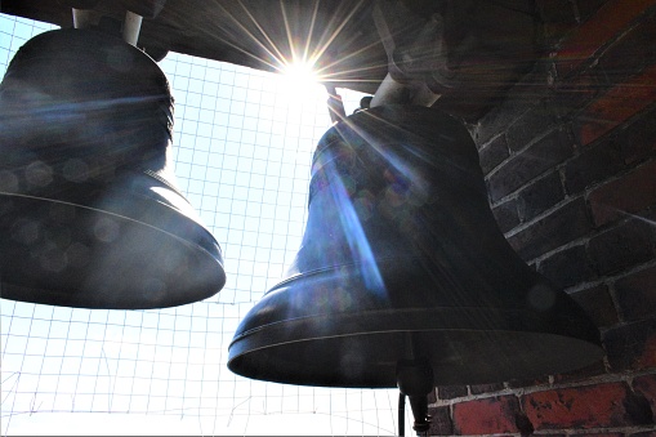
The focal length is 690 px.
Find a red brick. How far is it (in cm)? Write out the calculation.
Pixel: (578, 407)
Edge pixels: (525, 410), (623, 404)
Apparent size = sqrt((623 - 525)^2 + (410 - 404)^2) = 98 px
Real size ≈ 18.0 cm
Depth = focal length * real size / apparent size = 690 * 18.0 / 98 = 126.7 cm
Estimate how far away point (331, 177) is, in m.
1.27
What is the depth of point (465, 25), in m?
1.38
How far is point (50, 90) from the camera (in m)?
1.19
